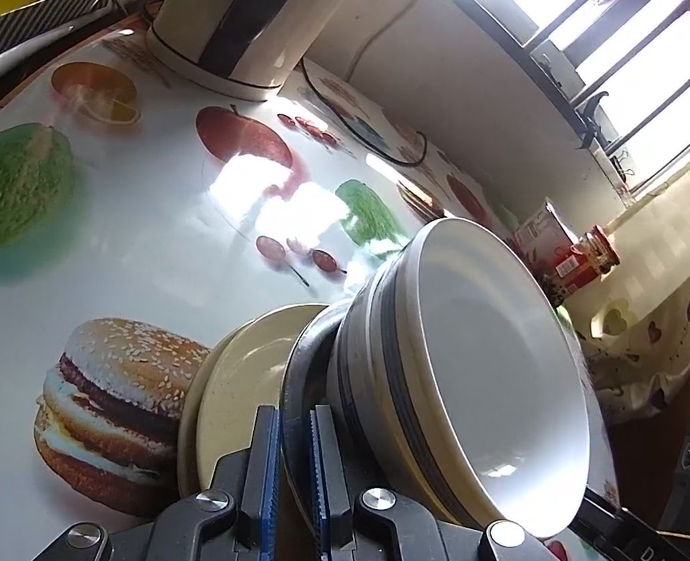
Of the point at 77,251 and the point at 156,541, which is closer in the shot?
the point at 156,541

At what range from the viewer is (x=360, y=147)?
43.1 cm

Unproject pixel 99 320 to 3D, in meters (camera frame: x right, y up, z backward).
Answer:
(-0.104, -0.016, -0.153)

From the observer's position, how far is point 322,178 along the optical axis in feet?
1.092

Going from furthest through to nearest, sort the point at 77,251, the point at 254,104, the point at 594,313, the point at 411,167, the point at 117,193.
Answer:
the point at 594,313
the point at 411,167
the point at 254,104
the point at 117,193
the point at 77,251

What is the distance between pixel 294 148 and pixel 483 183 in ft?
1.585

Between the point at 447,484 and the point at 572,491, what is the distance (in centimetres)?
7.3

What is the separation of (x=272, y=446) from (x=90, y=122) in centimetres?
22.4

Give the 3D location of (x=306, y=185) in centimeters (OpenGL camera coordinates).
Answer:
(-2.8, 7.3, -31.2)

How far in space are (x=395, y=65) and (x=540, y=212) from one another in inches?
12.40

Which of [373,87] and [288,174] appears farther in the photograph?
[373,87]

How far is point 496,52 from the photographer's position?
546mm

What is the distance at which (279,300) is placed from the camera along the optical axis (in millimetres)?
228

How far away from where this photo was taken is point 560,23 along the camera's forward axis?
19.80 inches

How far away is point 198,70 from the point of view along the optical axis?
0.972 ft

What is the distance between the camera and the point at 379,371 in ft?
0.333

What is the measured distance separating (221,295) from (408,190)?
0.289 m

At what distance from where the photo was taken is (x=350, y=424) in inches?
4.20

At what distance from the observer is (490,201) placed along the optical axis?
66.7cm

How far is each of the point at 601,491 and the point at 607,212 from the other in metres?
0.594

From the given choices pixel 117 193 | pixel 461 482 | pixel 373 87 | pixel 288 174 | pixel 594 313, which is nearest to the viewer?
pixel 461 482

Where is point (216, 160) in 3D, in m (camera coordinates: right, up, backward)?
(-0.084, 0.082, -0.261)

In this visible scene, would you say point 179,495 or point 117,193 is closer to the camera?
point 179,495
